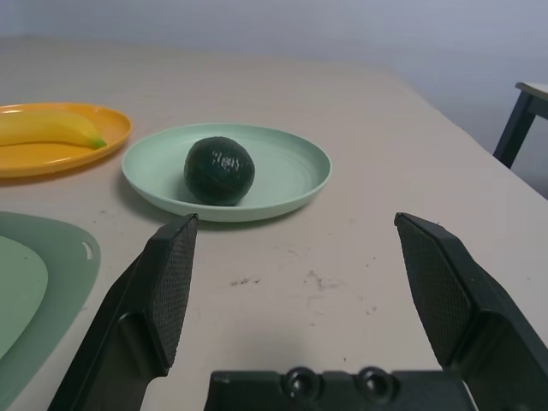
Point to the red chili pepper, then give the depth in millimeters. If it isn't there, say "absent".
absent

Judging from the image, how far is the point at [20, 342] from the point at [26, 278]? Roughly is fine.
about 46 mm

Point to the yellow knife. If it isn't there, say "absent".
absent

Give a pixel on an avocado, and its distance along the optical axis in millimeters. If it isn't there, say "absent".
[218, 169], 245 mm

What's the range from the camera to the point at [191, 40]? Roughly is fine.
about 910 mm

